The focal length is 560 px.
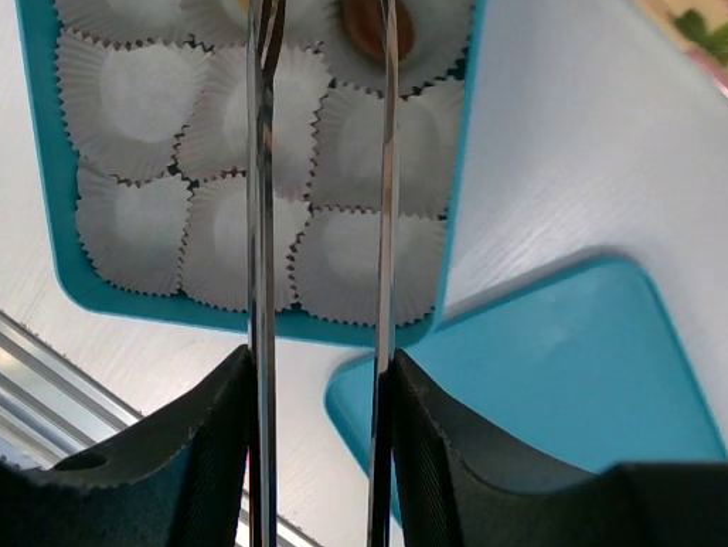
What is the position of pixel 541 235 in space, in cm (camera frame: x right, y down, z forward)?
(8.7, -1.8, 27.9)

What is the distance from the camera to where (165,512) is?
0.194 ft

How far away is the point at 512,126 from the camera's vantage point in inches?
10.35

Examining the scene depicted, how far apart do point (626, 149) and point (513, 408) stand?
14.7 centimetres

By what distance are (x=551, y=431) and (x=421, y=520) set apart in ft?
0.838

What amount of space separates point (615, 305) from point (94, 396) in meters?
0.317

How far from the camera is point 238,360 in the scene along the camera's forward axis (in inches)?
4.94

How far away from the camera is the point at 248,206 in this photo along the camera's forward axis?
0.864ft

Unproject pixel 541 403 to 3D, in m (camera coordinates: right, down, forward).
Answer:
(0.098, 0.072, 0.311)

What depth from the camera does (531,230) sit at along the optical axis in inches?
10.97

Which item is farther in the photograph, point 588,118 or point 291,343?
point 291,343

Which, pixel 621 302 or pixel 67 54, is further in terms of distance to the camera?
pixel 621 302

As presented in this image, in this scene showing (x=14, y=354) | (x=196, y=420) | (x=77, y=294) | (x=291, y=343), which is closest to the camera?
(x=196, y=420)

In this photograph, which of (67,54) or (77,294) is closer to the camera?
(67,54)

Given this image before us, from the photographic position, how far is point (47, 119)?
0.238 meters

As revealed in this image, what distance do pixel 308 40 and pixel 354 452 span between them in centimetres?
23.0

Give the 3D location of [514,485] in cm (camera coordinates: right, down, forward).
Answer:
(1.7, 2.3, 6.1)

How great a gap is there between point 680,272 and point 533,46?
0.130 metres

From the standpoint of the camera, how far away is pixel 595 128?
258 millimetres

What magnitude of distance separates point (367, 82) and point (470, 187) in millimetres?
73

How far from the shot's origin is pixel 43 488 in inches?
1.56

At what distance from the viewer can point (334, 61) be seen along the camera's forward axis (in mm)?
238

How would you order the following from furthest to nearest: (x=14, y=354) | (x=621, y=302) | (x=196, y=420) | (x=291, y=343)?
(x=14, y=354) > (x=291, y=343) > (x=621, y=302) > (x=196, y=420)
